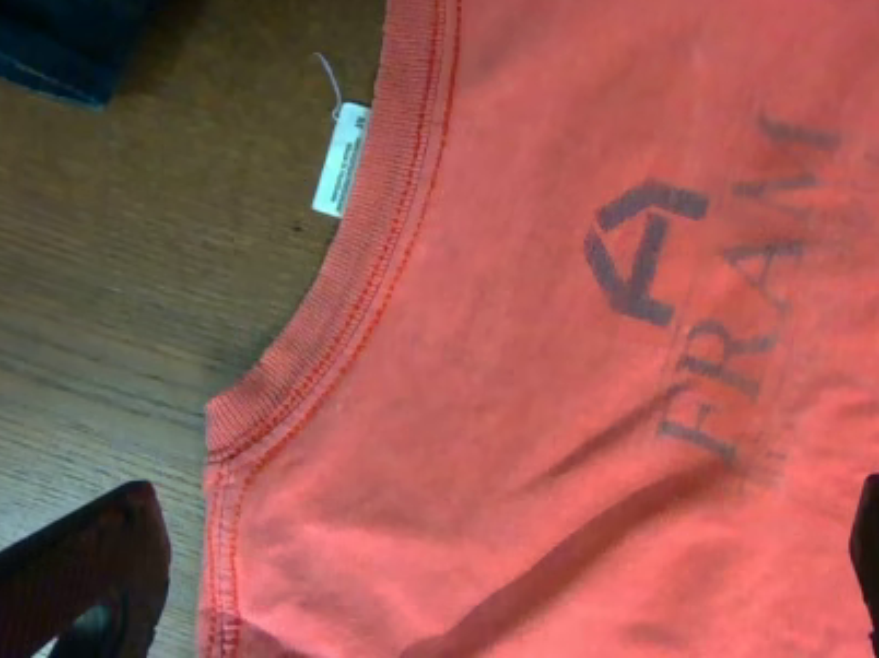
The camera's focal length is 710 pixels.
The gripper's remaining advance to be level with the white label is 12.8 centimetres.
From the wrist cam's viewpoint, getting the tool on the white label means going up.
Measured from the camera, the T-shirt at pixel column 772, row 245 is 19.3 centimetres away.
